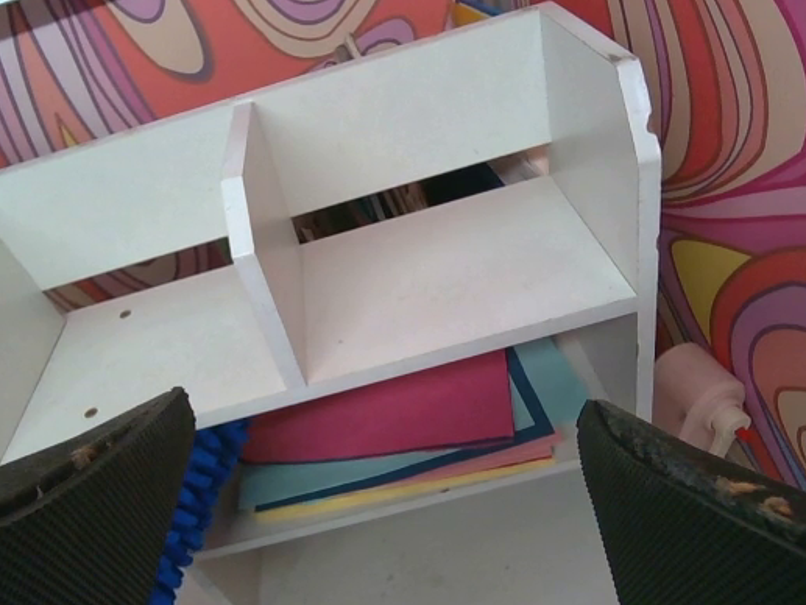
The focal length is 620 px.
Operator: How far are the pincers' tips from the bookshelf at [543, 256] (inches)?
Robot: Looks like 9.6 inches.
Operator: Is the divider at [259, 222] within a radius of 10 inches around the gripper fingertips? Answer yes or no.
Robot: yes
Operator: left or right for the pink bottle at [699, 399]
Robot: Right, I think.
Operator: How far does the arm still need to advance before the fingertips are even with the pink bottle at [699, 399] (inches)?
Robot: 7.7 inches.
